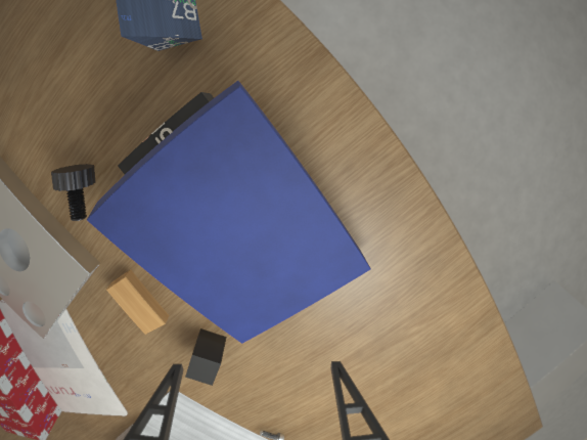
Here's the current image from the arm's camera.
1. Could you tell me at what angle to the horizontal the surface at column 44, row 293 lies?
approx. 0°
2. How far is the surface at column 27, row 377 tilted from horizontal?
approx. 90°
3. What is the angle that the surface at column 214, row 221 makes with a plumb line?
approx. 75°
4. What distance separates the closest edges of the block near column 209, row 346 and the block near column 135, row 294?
approx. 3.3 centimetres
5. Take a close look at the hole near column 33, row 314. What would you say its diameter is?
approx. 3.3 centimetres
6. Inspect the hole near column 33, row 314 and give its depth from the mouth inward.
approx. 0.4 centimetres
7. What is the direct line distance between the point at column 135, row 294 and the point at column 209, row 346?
approx. 8.4 centimetres
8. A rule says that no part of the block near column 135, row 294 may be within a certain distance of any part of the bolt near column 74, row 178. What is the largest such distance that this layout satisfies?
approx. 6.3 centimetres
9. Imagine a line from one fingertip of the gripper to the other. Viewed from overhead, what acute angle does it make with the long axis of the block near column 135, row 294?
approx. 60°
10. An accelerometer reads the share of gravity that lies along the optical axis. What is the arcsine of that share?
approx. 71°
